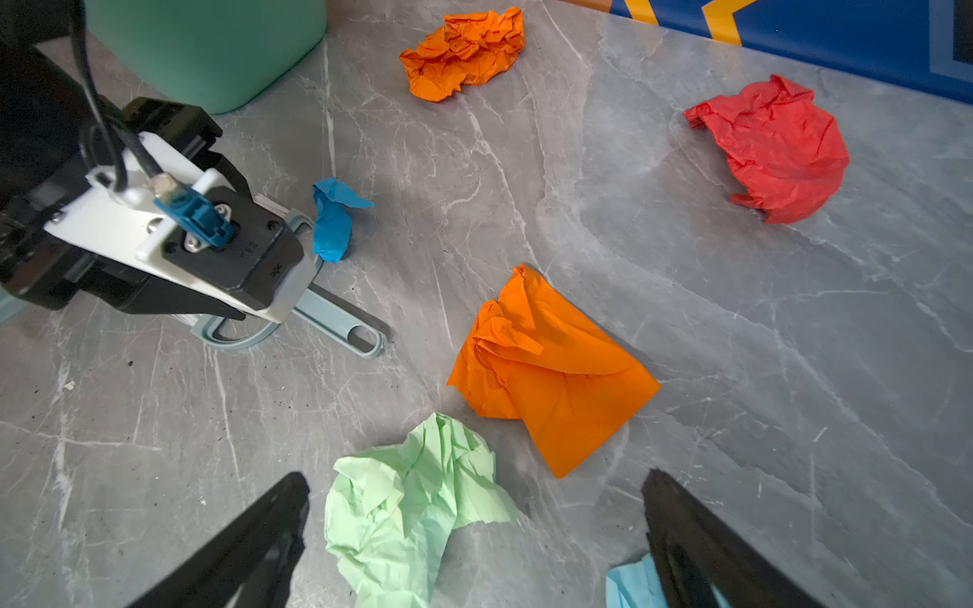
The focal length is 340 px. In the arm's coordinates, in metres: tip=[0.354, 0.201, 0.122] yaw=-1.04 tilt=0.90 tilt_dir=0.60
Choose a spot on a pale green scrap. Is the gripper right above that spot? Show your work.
Pale green scrap: pixel (410, 506)
Where the gripper would land: (486, 476)
Error right in the picture ≈ -0.034 m
Error up in the picture ≈ -0.011 m
Picture right, in the arm's axes = (cos(yaw), sin(yaw)) = (cos(-1.04), sin(-1.04)) = (0.506, -0.862)
Picture up, in the arm's axes = (-sin(yaw), cos(yaw)) = (0.862, 0.506)
Move = error right × picture right + error up × picture up = -0.034 × (0.506, -0.862) + (-0.011) × (0.862, 0.506) = (-0.027, 0.024) m
New position = tip + move = (0.354, 0.201) + (-0.027, 0.024) = (0.327, 0.225) m
Length of the move = √((-0.027)² + 0.024²) = 0.036 m
Lined up (within 0.02 m)? 0.036 ≥ 0.02, so no
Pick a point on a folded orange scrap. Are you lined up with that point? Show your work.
Folded orange scrap: pixel (553, 368)
Where the gripper would land: (486, 476)
Error right in the picture ≈ 0.040 m
Error up in the picture ≈ 0.053 m
Picture right, in the arm's axes = (cos(yaw), sin(yaw)) = (cos(-1.04), sin(-1.04)) = (0.506, -0.862)
Picture up, in the arm's axes = (-sin(yaw), cos(yaw)) = (0.862, 0.506)
Move = error right × picture right + error up × picture up = 0.040 × (0.506, -0.862) + 0.053 × (0.862, 0.506) = (0.066, -0.008) m
New position = tip + move = (0.354, 0.201) + (0.066, -0.008) = (0.420, 0.193) m
Length of the move = √(0.066² + (-0.008)²) = 0.066 m
Lined up (within 0.02 m)? 0.066 ≥ 0.02, so no
